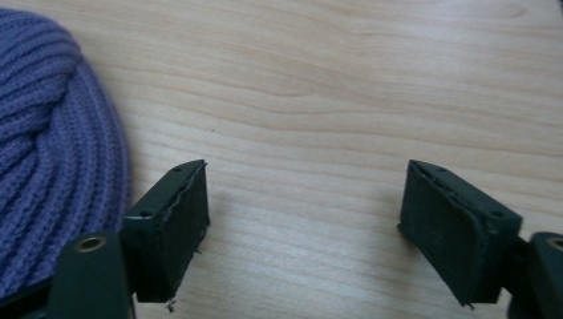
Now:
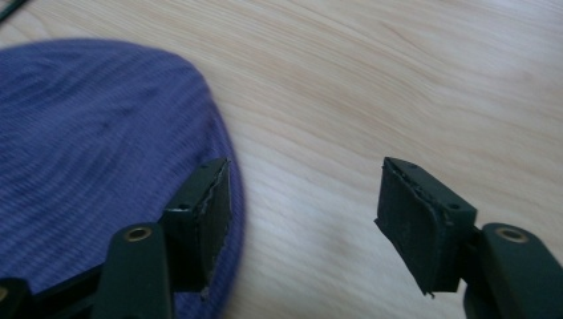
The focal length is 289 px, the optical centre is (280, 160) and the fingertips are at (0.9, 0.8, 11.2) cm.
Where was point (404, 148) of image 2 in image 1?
[325, 80]
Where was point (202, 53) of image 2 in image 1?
[81, 23]
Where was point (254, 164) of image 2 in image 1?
[145, 124]
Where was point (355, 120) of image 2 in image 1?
[265, 62]
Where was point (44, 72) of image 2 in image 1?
out of view
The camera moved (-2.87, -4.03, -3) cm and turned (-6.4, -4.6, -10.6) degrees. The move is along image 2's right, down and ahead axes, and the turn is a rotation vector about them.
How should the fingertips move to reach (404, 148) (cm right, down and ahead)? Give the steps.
Same point in image 1: (325, 80)
Lens distortion: small
With the camera's turn undone = (325, 80) rotated by (6.4, 4.6, 10.6) degrees = (369, 55)
Disparity in y = 55 − 148 = -93 px
Pixels from centre = 55 − 160 = -105 px
Depth = (focal length × move down − pixels from centre × move ahead) ÷ disparity = (289 × (-4.03) − (-105) × (-3)) ÷ (-93) = (-1164.67 − 315) ÷ (-93) = -1479.67 ÷ (-93) = 15.9 cm
Right of the camera = (x − centre x) × depth ÷ focal length = (404 − 280) × 15.9 ÷ 289 = 6.8 cm
Down from the camera = (y − centre y) × depth ÷ focal length = (148 − 160) × 15.9 ÷ 289 = -0.7 cm
From the fingertips = (right, down, depth) − fingertips = (6.8, -0.7, 15.9) − (0.9, 0.8, 11.2) = (5.9, -1.5, 4.7) cm
Would the fingertips close on that exact spot? no
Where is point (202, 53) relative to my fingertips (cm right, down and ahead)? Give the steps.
Same point in image 1: (81, 23)
Lens distortion: small
With the camera's turn undone = (81, 23) rotated by (6.4, 4.6, 10.6) degrees = (133, -45)
Disparity in y = -45 − 53 = -98 px
Pixels from centre = -45 − 160 = -205 px
Depth = (focal length × move down − pixels from centre × move ahead) ÷ disparity = (289 × (-4.03) − (-205) × (-3)) ÷ (-98) = (-1164.67 − 615) ÷ (-98) = -1779.67 ÷ (-98) = 18.2 cm
Right of the camera = (x − centre x) × depth ÷ focal length = (202 − 280) × 18.2 ÷ 289 = -4.9 cm
Down from the camera = (y − centre y) × depth ÷ focal length = (53 − 160) × 18.2 ÷ 289 = -6.7 cm
From the fingertips = (right, down, depth) − fingertips = (-4.9, -6.7, 18.2) − (0.9, 0.8, 11.2) = (-5.8, -7.5, 7.0) cm
Would the fingertips close on that exact spot? no
